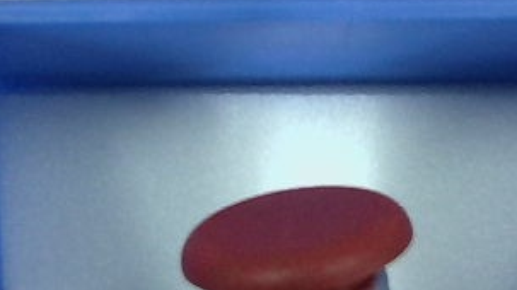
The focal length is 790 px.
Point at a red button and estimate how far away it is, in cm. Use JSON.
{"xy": [284, 251], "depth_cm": 13.7}
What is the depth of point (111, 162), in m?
0.201
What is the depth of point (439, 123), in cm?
20.0
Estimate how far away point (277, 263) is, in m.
0.135
